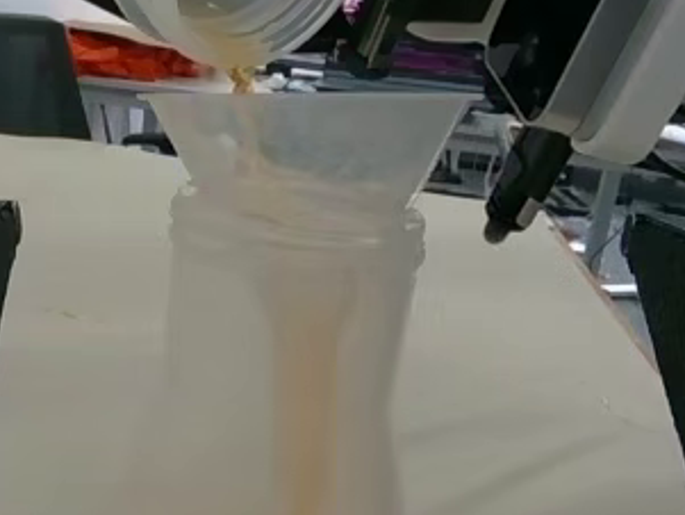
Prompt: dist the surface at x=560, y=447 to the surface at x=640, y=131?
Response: Roughly 24.2 centimeters.

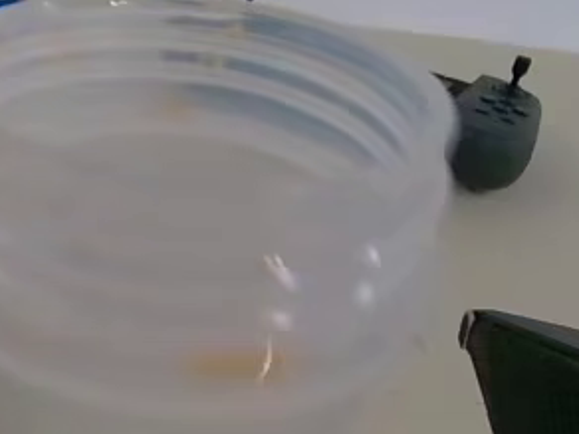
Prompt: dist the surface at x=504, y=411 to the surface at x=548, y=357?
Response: Roughly 1.2 centimeters.

